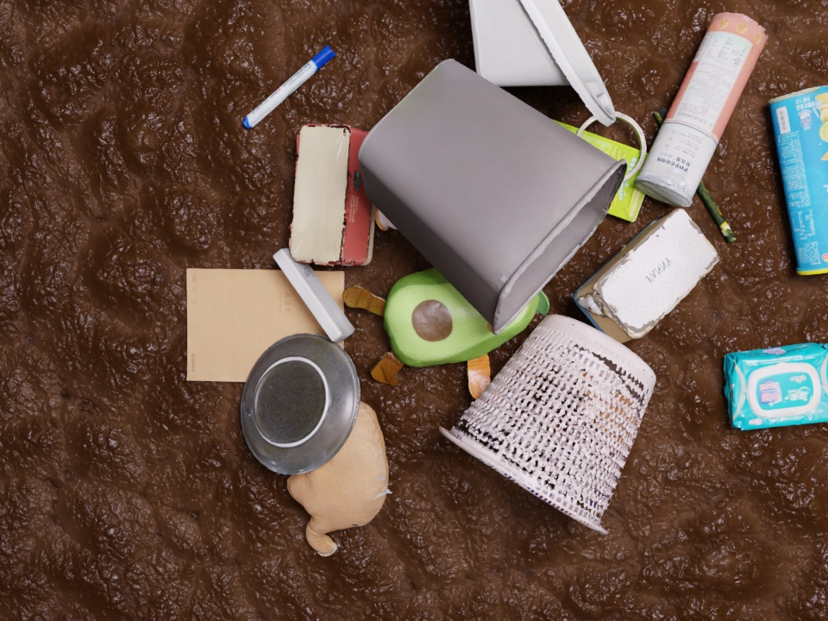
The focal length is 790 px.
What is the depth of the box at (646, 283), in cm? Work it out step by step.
Opposite edges: (593, 325), (699, 228)
Actual size across the view ≈ 17.0 cm
Size in the image = √((699 - 593)² + (325 - 228)²) = 144 px
Distance from the camera = focal length · actual size / size in the image = 790 · 17.0 / 144 = 93.3 cm
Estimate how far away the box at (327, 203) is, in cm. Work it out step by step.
Opposite edges: (340, 124), (329, 266)
Actual size across the view ≈ 17.3 cm
Size in the image = √((340 - 329)² + (266 - 124)²) = 142 px
Distance from the camera = focal length · actual size / size in the image = 790 · 17.3 / 142 = 96.2 cm
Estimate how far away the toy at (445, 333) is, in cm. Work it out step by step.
Opposite edges: (343, 292), (532, 320)
Actual size across the view ≈ 23.5 cm
Size in the image = √((532 - 343)² + (320 - 292)²) = 191 px
Distance from the camera = focal length · actual size / size in the image = 790 · 23.5 / 191 = 97.2 cm
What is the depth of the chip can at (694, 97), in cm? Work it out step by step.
Opposite edges: (744, 15), (659, 201)
Actual size across the view ≈ 23.7 cm
Size in the image = √((744 - 659)² + (201 - 15)²) = 205 px
Distance from the camera = focal length · actual size / size in the image = 790 · 23.7 / 205 = 91.3 cm
